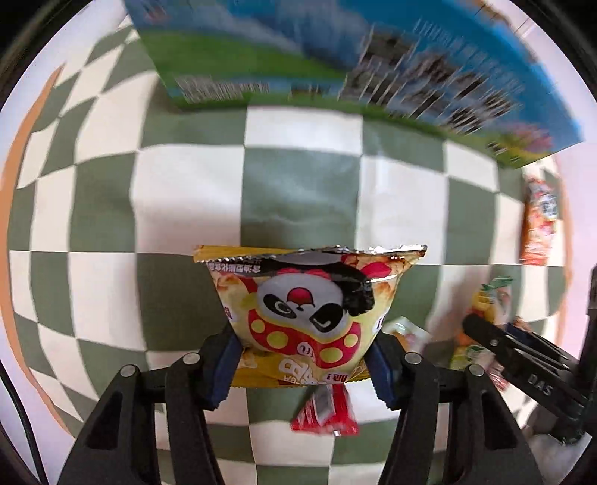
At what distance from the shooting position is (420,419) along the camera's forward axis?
0.044 metres

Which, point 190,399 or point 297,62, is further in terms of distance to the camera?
point 297,62

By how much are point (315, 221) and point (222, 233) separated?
59mm

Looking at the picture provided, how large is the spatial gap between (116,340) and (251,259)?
0.480ft

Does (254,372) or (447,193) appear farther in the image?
(447,193)

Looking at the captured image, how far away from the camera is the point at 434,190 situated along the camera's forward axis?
0.152 meters

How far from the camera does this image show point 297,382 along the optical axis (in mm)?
93

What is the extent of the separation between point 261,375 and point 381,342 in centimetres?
5.6

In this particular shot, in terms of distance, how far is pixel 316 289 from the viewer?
0.070 meters

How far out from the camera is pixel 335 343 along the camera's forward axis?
7.8cm

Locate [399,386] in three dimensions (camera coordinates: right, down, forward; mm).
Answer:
(34, 46, 63)

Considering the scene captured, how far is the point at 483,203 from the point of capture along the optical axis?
0.158 m

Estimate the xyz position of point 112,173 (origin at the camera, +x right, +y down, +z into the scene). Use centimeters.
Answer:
(-13.1, -5.3, 11.5)

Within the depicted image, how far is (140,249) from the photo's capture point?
0.425 ft

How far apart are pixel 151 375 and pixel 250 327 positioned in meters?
0.046

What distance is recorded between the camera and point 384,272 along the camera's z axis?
2.81 inches

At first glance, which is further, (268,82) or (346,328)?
(268,82)
